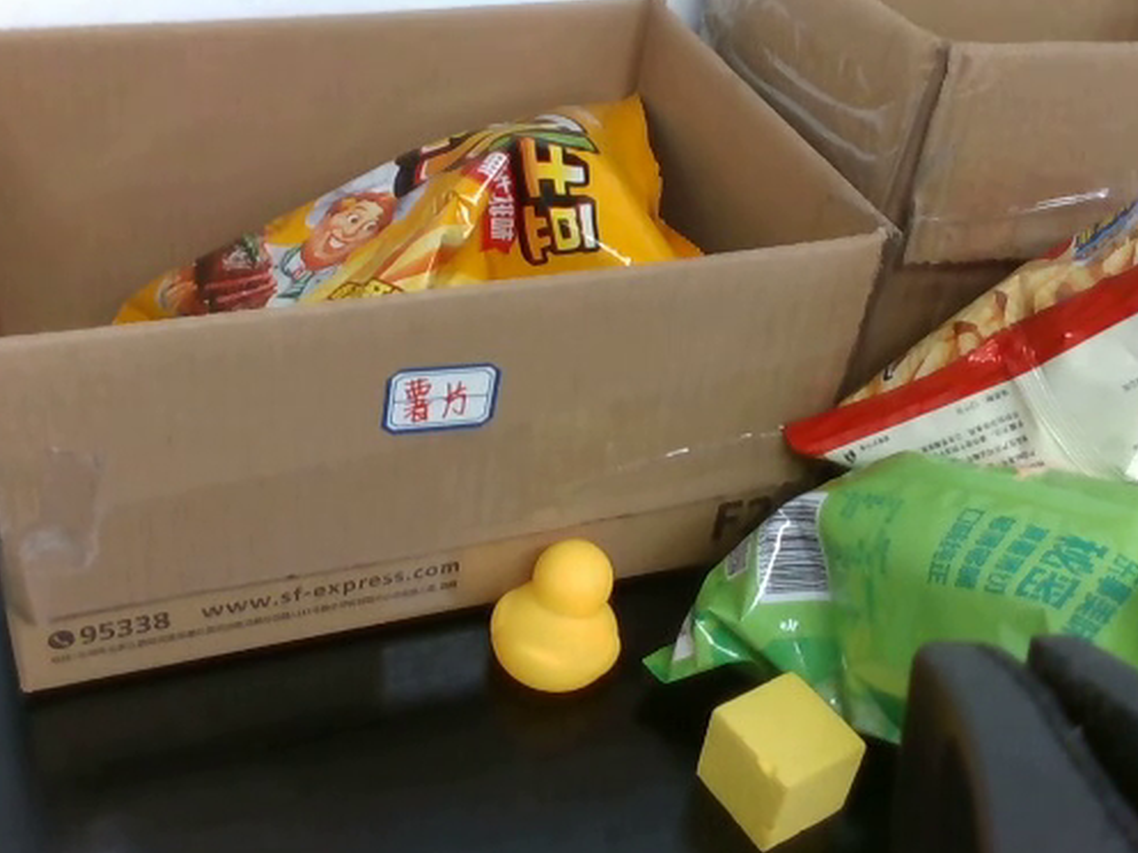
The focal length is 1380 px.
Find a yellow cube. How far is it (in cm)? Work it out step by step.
Location: (778, 760)
Edge pixels: (732, 702), (828, 815)
Size in the image = √((828 - 732)² + (815 - 702)²) = 148 px
Actual size ≈ 4.9 cm
Distance from the camera = focal length × actual size / size in the image = 1380 × 4.9 / 148 = 45.7 cm
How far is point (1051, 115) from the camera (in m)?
0.51
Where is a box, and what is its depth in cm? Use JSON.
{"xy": [196, 491], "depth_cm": 44.8}
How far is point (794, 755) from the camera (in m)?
0.46
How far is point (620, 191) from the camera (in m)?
0.56
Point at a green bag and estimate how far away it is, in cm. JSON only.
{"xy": [909, 553], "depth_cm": 45.2}
